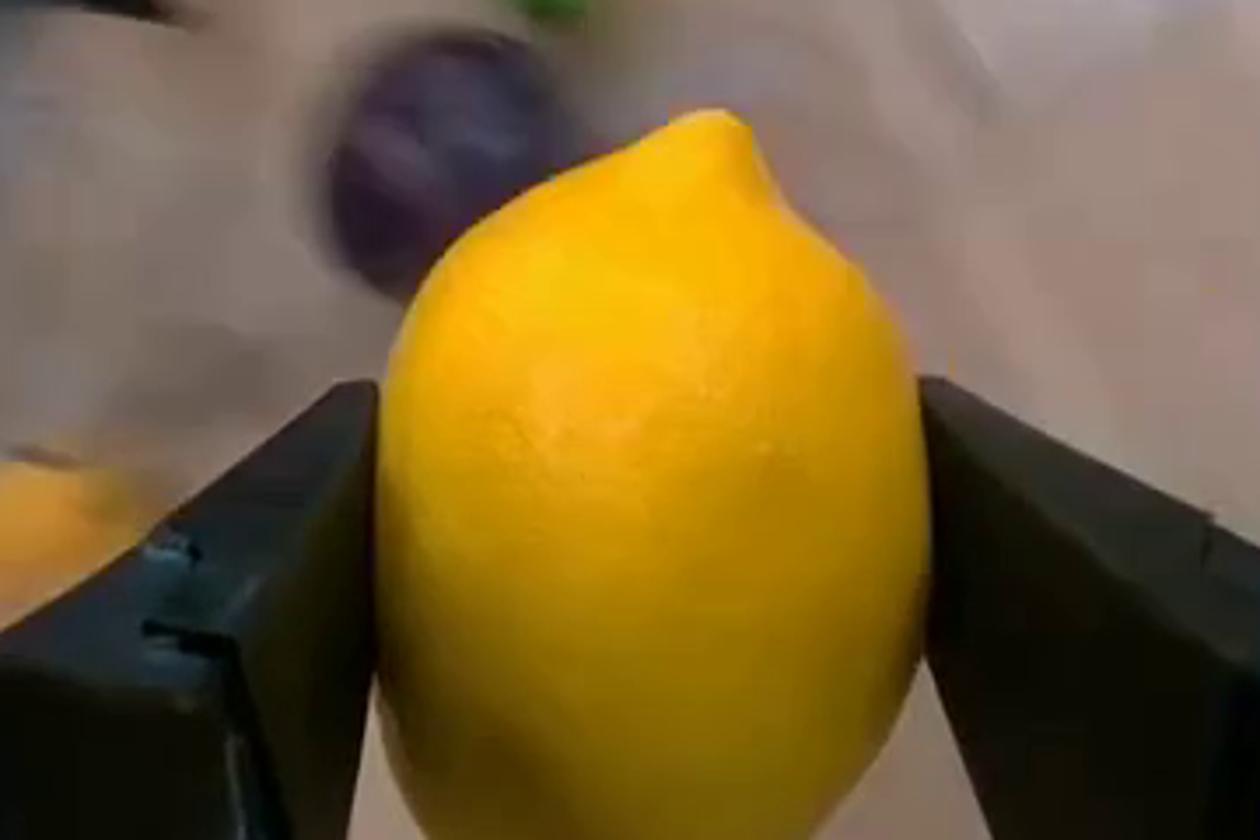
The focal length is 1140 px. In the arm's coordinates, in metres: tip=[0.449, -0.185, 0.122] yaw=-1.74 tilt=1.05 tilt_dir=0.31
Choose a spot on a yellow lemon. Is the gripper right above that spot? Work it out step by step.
Yellow lemon: at (656, 512)
Going straight down, the gripper lands at: (632, 448)
Gap right in the image: about 0.015 m
Gap up in the image: about -0.014 m
Image right, in the arm's axes = (cos(yaw), sin(yaw)) = (cos(-1.74), sin(-1.74)) = (-0.168, -0.986)
Image up, in the arm's axes = (-sin(yaw), cos(yaw)) = (0.986, -0.168)
Move = gap right * image right + gap up * image up = 0.015 * (-0.168, -0.986) + (-0.014) * (0.986, -0.168) = (-0.016, -0.012) m
New position = tip + move = (0.449, -0.185) + (-0.016, -0.012) = (0.433, -0.197) m
Distance to move = sqrt((-0.016)^2 + (-0.012)^2) = 0.02000 m
Lined up (within 0.02 m)? 0.02000 >= 0.02, so no
